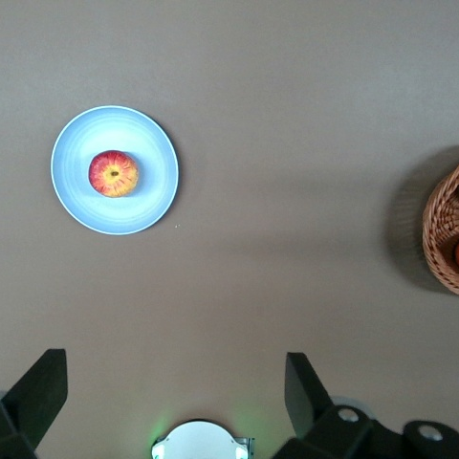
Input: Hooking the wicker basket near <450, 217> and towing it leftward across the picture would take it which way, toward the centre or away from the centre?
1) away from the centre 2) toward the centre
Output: 2
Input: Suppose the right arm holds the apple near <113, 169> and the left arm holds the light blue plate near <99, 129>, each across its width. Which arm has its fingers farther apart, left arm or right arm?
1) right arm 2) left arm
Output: 2
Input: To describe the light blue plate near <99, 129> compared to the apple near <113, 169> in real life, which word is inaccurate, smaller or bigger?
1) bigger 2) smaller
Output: 2
